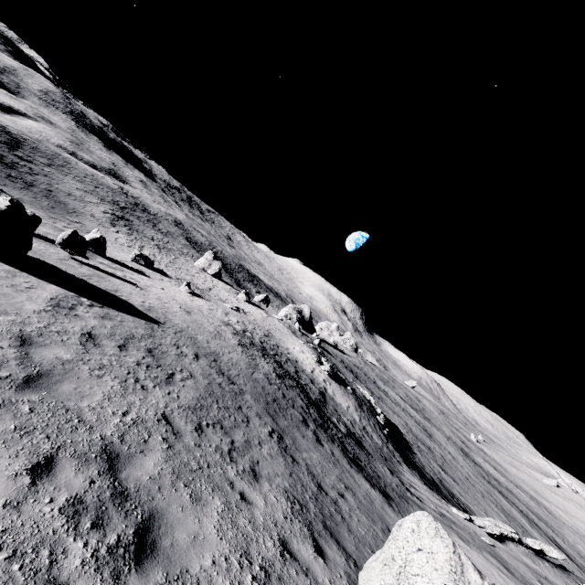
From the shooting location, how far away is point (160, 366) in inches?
413

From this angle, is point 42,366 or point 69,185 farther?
point 69,185

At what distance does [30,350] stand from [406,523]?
385 inches

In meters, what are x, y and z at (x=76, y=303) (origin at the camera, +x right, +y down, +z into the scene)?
(-8.30, 0.40, 11.23)

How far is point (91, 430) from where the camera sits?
5.95m

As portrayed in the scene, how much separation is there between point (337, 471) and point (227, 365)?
7173 millimetres

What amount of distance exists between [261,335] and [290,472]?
75.2 ft

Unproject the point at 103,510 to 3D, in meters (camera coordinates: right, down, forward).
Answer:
(-2.97, 3.43, 4.60)

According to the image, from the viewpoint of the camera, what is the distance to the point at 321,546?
22.4ft

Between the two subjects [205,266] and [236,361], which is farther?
[205,266]

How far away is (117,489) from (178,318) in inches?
517

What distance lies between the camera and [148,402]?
803 cm

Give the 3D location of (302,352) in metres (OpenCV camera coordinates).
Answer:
(1.22, 7.60, 37.12)

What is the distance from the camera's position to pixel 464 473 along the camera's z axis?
175 feet

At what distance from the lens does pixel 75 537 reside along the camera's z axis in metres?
4.01

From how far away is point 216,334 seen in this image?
19844mm

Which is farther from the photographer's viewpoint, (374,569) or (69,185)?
(69,185)

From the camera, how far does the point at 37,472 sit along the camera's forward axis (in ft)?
14.8

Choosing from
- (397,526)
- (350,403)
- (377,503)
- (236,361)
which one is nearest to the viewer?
(397,526)

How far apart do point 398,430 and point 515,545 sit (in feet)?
98.5

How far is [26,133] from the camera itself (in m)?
60.4

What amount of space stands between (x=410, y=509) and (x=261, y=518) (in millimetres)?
11524

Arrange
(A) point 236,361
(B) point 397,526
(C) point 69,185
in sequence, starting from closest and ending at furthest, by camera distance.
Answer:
(B) point 397,526, (A) point 236,361, (C) point 69,185
